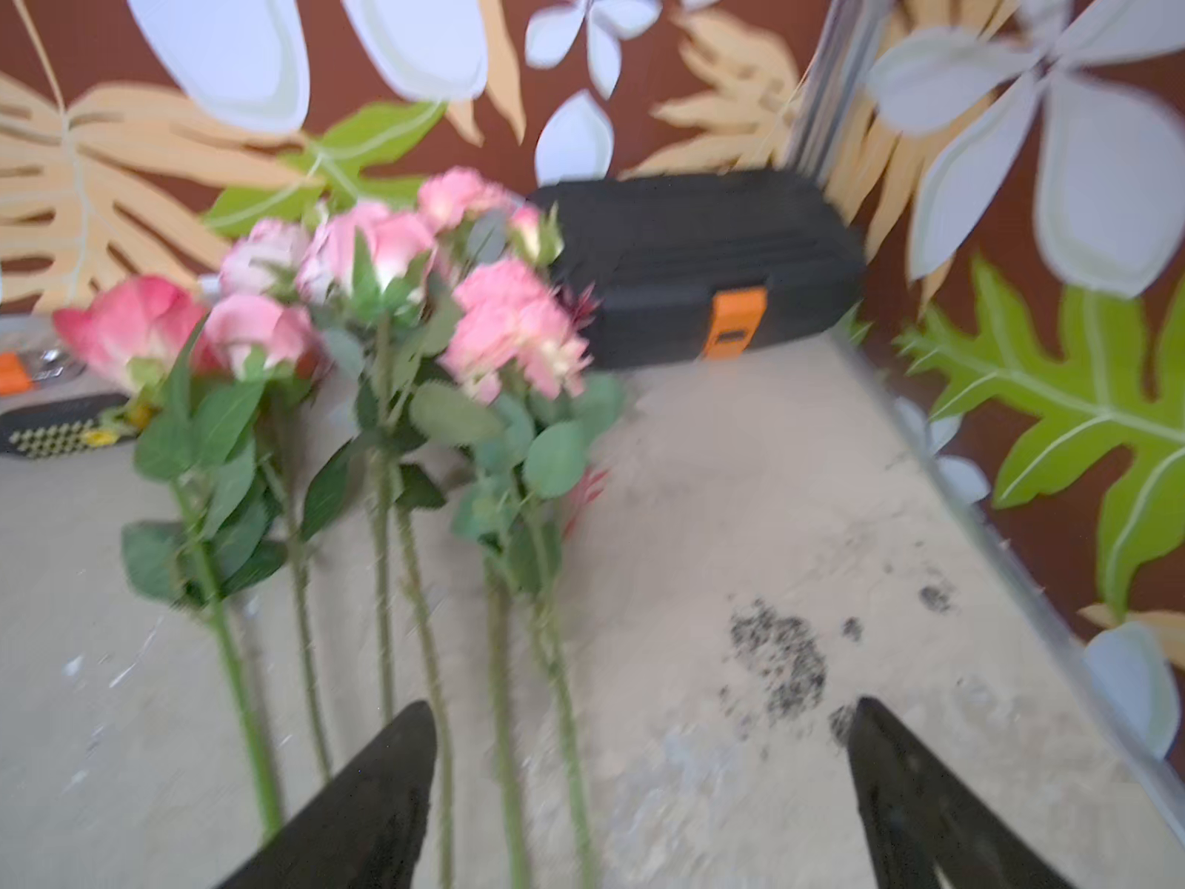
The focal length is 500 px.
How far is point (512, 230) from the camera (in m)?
0.30
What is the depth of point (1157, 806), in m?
0.25
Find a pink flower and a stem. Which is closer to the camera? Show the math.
Pink flower: pixel (141, 319), depth ~ 26.6 cm
Stem: pixel (269, 807), depth ~ 21.0 cm
Depths: 21.0 < 26.6
Closer: stem
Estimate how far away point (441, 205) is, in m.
0.32
